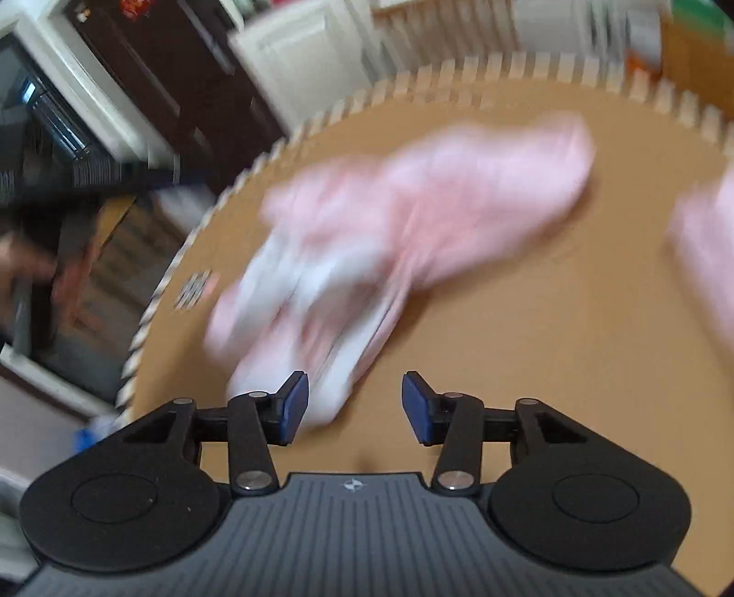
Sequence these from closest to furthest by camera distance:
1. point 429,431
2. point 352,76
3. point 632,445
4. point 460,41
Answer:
point 429,431 → point 632,445 → point 460,41 → point 352,76

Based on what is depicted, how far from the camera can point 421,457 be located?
0.635 ft

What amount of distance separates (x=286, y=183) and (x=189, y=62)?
163.4 cm

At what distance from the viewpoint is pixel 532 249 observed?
9.36 inches

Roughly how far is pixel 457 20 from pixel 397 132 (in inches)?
28.82

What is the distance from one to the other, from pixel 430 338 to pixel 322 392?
0.276 ft

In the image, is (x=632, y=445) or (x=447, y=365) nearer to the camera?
(x=632, y=445)

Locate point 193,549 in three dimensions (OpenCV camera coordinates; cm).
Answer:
(-2.5, 3.6, 3.7)

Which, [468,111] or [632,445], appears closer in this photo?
[632,445]

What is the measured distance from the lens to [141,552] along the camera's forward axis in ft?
0.108

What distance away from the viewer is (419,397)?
106 millimetres

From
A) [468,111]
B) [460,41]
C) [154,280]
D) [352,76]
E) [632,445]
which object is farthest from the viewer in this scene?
[154,280]

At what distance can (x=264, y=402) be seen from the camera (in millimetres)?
98

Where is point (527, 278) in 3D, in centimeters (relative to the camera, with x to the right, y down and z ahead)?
(12.2, -2.0, 22.7)

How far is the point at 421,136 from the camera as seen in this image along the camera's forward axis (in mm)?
381

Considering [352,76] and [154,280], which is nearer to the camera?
[352,76]

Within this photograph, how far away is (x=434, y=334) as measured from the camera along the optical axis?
237 mm

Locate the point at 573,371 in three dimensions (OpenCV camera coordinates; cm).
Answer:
(13.2, 4.0, 17.9)

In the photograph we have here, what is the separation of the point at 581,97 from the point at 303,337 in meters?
0.457

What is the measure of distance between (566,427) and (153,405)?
1.281ft

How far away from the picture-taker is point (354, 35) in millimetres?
853

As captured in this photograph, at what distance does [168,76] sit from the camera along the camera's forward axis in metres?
1.383

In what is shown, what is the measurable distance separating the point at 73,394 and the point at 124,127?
5.095 ft
